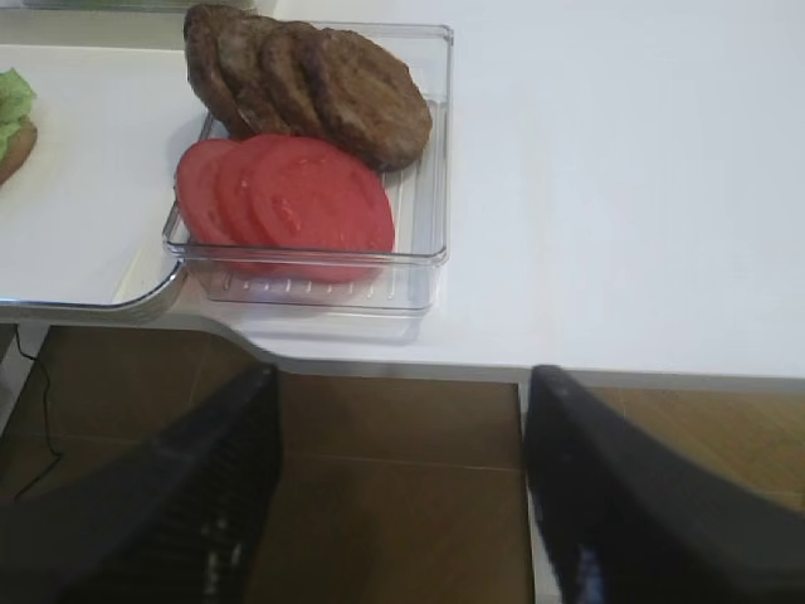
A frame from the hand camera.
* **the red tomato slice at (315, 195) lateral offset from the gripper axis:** Left by 2in
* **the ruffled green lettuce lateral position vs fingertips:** Left by 9in
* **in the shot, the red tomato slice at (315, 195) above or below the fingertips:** Above
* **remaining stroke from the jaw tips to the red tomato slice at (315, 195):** 8in
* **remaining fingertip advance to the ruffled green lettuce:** 12in
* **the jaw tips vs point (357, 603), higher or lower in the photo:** Higher
